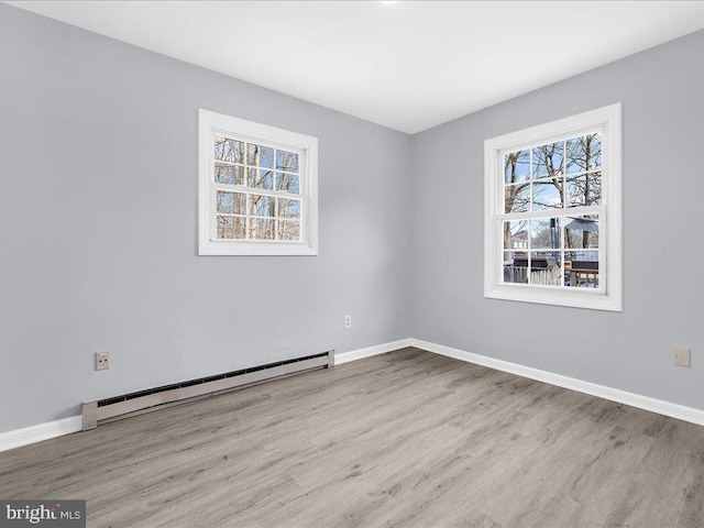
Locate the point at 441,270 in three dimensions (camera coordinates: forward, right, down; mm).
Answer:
(3951, 1023, 69)

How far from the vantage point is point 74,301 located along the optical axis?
223 centimetres

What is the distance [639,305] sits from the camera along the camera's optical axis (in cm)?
254

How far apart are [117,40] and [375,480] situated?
322 cm

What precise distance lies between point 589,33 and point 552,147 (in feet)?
3.25

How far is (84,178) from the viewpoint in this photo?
226cm

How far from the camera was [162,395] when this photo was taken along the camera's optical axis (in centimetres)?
252

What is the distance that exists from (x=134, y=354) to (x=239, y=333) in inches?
29.9

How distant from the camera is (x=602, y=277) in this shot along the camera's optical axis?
109 inches

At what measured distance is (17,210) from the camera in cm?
206

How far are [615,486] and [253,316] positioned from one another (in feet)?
8.51

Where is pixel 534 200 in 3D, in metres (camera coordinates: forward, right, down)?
(3.28, 1.72, -0.60)

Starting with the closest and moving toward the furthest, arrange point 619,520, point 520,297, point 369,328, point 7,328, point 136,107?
point 619,520 < point 7,328 < point 136,107 < point 520,297 < point 369,328

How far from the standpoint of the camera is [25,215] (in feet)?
6.85

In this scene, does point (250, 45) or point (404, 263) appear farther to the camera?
point (404, 263)

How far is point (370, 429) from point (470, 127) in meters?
3.10

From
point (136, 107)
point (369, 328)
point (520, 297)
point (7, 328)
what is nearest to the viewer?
point (7, 328)

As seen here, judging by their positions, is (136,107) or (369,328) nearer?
(136,107)

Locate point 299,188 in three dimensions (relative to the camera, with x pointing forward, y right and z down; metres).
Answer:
(3.40, -0.51, -0.74)

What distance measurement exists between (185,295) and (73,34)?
1853 millimetres

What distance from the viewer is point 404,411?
98.2 inches

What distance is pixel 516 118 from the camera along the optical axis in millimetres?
3281

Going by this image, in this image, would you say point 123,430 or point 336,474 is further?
point 123,430
